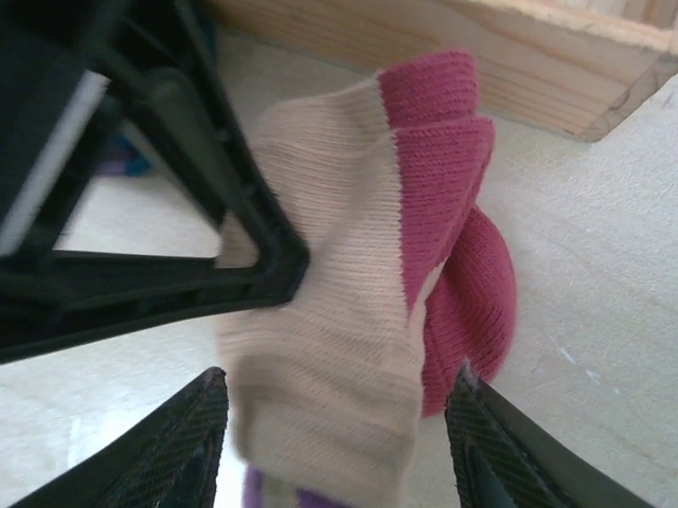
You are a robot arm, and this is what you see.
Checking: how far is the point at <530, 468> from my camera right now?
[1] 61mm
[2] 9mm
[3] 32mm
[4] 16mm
[1] 61mm

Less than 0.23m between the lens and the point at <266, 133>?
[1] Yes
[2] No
[1] Yes

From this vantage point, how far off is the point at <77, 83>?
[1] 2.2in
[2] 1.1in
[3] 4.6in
[1] 2.2in

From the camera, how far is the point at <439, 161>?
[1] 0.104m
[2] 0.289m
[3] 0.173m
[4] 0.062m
[1] 0.104m

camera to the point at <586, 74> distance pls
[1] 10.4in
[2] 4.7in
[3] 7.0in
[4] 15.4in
[2] 4.7in

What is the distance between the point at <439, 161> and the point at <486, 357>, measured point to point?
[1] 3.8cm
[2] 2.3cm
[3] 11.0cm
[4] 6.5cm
[4] 6.5cm

